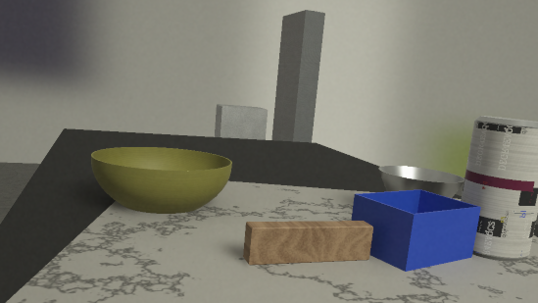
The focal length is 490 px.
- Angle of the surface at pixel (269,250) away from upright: 0 deg
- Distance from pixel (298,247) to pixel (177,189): 137 millimetres
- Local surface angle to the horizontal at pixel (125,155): 82 deg
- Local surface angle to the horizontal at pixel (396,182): 63 deg
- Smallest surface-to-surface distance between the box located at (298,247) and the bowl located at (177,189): 101 millimetres
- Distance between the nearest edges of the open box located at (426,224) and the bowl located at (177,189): 133 millimetres
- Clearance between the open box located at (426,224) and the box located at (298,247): 6 millimetres
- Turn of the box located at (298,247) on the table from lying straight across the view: 18 deg
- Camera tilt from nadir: 82 deg
